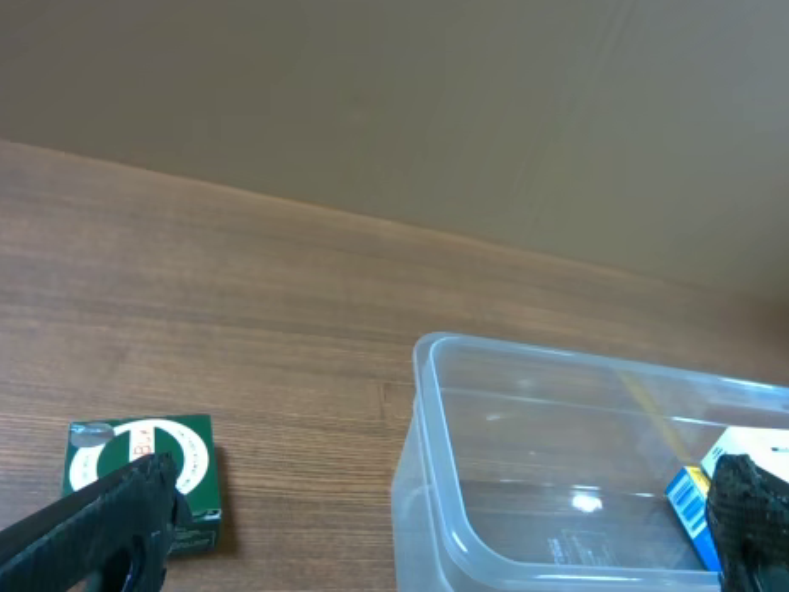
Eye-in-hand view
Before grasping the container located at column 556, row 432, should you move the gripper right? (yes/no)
Yes
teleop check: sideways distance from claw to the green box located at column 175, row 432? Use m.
0.132 metres left
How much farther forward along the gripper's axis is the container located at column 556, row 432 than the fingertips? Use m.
Around 0.187 metres
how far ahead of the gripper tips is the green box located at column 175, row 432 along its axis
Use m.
Around 0.138 metres
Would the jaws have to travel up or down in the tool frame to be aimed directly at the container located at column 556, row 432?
Down
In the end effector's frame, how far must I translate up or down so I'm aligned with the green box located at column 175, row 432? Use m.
0.109 metres down
